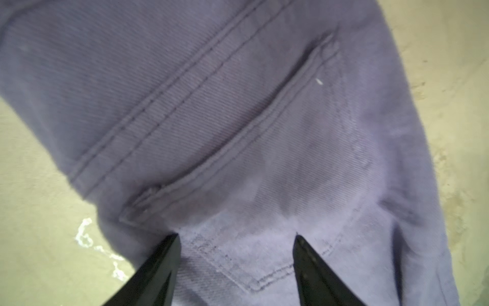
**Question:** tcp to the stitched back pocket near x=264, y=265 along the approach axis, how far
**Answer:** About 1.7 centimeters.

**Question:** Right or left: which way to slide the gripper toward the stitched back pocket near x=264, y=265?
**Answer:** The stitched back pocket near x=264, y=265? right.

